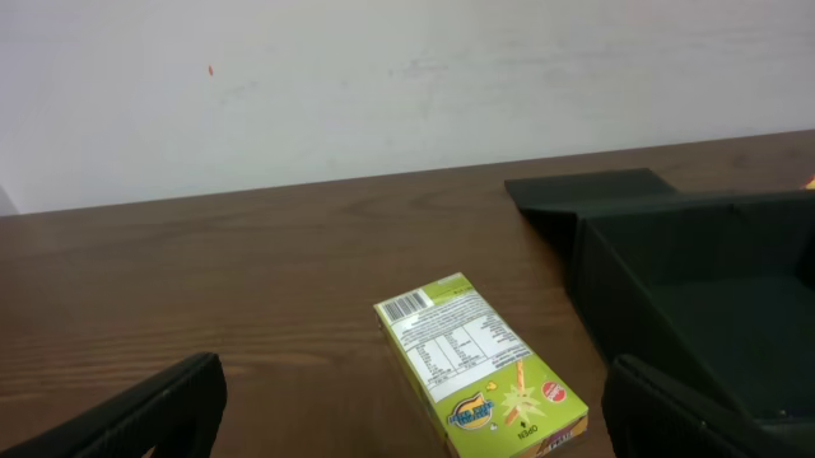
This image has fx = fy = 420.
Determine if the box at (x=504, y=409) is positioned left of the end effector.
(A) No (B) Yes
A
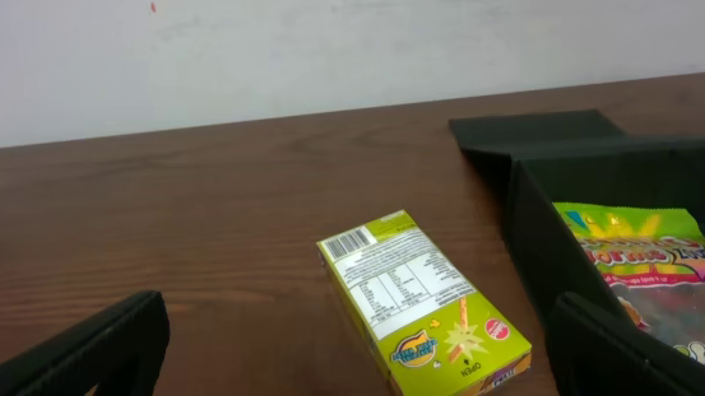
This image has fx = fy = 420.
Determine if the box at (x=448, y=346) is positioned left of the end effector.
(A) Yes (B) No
B
